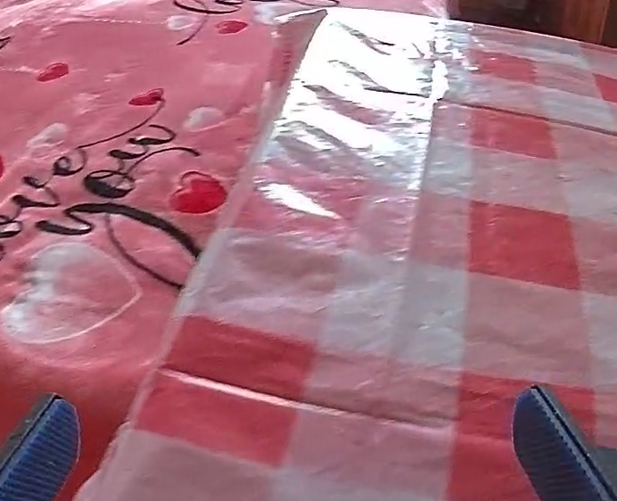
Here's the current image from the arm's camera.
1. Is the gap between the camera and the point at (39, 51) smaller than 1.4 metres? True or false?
true
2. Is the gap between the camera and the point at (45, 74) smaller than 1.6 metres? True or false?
true
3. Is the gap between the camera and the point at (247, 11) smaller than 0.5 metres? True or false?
false
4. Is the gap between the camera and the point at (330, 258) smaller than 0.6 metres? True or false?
true
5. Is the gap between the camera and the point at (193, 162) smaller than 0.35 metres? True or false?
false
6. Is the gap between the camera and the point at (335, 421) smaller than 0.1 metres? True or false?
false
